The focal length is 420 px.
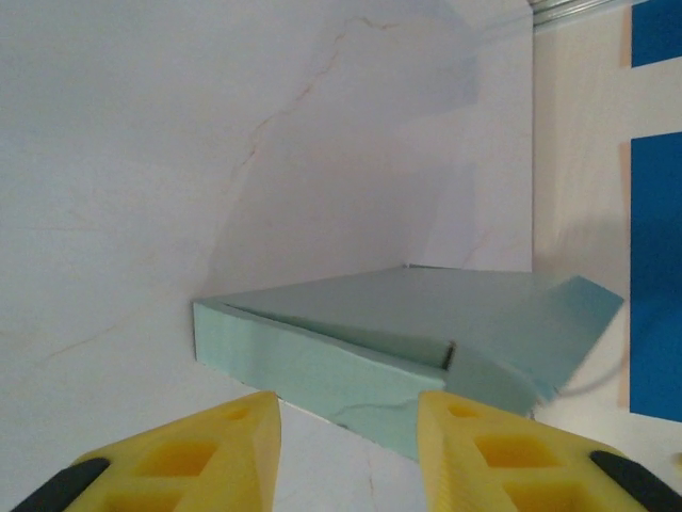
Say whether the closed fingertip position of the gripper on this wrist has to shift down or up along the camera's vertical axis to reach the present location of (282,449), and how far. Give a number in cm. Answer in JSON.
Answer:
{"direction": "down", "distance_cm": 8.1}

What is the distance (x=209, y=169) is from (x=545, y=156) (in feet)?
2.172

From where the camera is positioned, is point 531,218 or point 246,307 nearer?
point 246,307

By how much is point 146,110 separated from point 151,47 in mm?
29

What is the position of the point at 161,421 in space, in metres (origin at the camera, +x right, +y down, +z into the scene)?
(-0.082, 0.076, 0.190)

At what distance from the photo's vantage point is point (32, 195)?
152 mm

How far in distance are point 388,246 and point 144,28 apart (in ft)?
0.715

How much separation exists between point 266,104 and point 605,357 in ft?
2.176

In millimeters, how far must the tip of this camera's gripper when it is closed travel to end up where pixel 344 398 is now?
52

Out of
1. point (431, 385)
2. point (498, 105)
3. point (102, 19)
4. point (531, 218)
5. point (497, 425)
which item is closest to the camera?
point (497, 425)

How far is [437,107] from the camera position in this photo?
0.405 meters

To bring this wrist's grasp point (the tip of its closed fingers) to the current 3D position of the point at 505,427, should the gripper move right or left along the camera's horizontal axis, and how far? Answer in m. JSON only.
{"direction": "right", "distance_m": 0.027}

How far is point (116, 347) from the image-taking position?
17.5 centimetres

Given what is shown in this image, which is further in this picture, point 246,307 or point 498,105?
point 498,105

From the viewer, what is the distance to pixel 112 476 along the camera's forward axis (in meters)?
0.059

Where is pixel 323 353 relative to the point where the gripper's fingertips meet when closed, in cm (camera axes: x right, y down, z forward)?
(-0.8, 0.0, 5.5)

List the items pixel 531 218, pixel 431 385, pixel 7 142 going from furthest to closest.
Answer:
pixel 531 218
pixel 7 142
pixel 431 385

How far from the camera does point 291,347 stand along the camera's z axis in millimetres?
158

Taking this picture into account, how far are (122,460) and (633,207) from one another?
75.3 centimetres

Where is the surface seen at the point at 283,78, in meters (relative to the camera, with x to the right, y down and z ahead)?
(-0.034, -0.105, 0.248)

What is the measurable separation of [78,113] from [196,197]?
0.059 m

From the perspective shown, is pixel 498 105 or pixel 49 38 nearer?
pixel 49 38

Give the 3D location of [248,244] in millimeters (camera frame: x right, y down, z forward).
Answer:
(-51, -6, 228)

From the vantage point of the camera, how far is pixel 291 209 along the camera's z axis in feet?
0.832

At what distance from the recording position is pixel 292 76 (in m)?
0.254

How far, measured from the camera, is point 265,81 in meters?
0.238

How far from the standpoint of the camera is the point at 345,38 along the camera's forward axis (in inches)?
11.59
